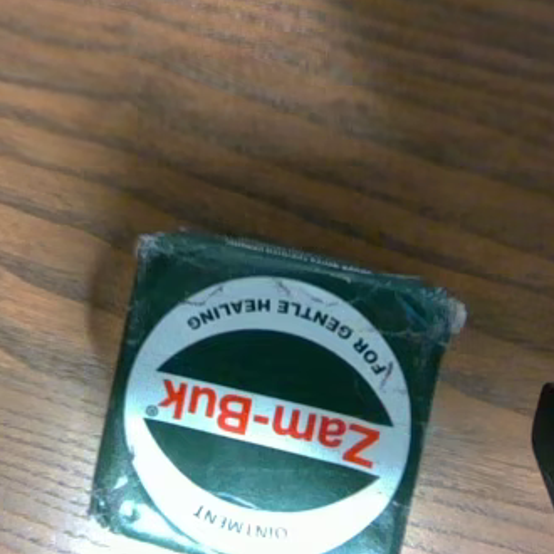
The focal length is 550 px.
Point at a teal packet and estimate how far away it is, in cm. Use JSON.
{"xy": [284, 344], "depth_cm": 10.5}
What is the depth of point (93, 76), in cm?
13.6
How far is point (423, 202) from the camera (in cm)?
12.7
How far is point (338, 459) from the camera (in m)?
0.104
